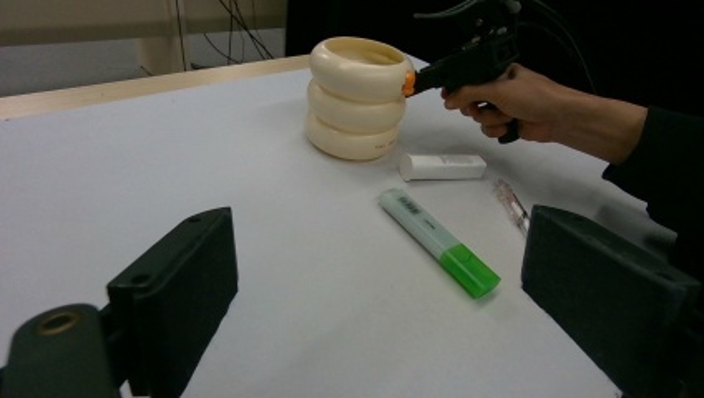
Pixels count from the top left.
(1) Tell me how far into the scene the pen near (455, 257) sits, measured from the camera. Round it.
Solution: The depth is 27 centimeters.
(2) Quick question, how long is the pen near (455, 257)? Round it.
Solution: Maybe 12 centimeters.
